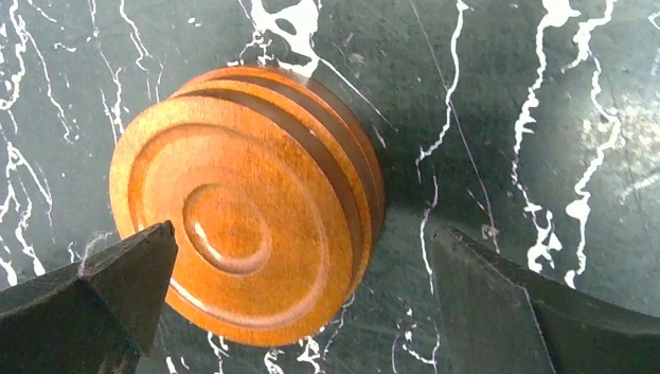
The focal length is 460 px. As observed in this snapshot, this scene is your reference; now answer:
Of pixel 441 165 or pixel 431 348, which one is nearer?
pixel 441 165

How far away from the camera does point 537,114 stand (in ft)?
0.513

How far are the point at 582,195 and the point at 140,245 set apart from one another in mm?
145

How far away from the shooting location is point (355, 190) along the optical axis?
0.534 feet

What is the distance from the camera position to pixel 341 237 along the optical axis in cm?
15.8

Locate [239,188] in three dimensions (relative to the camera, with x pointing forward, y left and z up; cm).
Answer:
(16.5, 3.2, 0.0)

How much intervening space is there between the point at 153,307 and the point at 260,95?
77 mm

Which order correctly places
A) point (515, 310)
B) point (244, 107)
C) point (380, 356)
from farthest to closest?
1. point (380, 356)
2. point (244, 107)
3. point (515, 310)

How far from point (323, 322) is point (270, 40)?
112 mm

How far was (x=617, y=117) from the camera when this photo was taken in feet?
0.486

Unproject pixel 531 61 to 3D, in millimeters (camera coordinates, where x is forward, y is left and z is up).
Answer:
(151, -66, 41)

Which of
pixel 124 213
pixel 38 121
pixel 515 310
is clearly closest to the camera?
pixel 515 310

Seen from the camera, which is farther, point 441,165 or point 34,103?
point 34,103

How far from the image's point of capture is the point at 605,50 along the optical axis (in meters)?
0.142

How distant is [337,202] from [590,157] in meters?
0.087

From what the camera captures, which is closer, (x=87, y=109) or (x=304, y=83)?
(x=304, y=83)

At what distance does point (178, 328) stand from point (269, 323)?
11.0 cm

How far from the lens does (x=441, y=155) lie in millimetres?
174

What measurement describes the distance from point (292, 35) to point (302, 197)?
0.065 meters

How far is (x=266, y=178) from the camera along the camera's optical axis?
6.26 inches

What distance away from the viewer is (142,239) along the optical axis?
126mm

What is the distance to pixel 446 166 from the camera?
0.574ft

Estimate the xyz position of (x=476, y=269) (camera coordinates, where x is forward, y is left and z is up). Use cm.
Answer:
(10.6, -3.3, -1.9)
